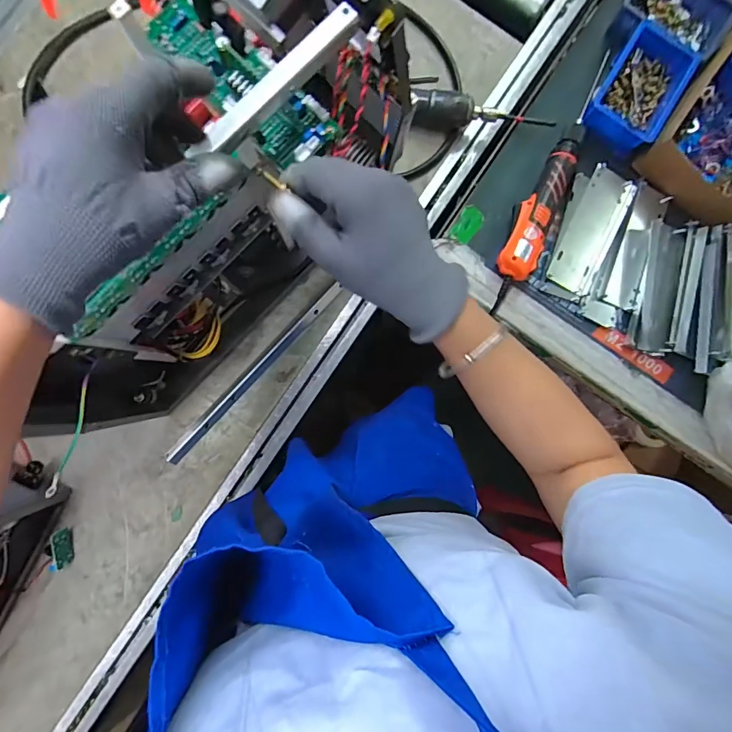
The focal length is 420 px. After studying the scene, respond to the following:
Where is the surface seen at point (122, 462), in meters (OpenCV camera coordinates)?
(-0.334, 0.133, 0.579)

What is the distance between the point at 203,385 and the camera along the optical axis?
0.590m

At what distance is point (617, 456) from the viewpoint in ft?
1.067

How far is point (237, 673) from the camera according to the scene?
234mm

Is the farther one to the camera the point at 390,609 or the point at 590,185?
the point at 590,185

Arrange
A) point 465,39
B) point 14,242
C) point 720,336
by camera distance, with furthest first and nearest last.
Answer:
point 465,39 → point 720,336 → point 14,242

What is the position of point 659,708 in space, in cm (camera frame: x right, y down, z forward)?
(10.0, 11.7, 14.4)

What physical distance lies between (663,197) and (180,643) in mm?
768

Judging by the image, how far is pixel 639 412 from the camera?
60.9cm

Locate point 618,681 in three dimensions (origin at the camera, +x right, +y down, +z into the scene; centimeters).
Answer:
(9.0, 11.3, 15.1)

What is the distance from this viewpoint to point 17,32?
0.609 meters

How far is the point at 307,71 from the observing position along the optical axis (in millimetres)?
325

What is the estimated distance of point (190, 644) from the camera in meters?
0.239

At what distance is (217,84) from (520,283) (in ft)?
1.443

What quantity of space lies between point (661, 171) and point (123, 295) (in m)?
0.712

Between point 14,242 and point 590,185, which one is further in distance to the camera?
point 590,185

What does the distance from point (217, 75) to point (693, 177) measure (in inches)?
24.26

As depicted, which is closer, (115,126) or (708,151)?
(115,126)

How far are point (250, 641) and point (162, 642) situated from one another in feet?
0.208

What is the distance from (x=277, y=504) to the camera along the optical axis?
423 millimetres

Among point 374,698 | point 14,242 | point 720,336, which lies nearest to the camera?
point 374,698

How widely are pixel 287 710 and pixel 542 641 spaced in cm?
11.7

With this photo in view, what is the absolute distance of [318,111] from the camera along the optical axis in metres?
0.363
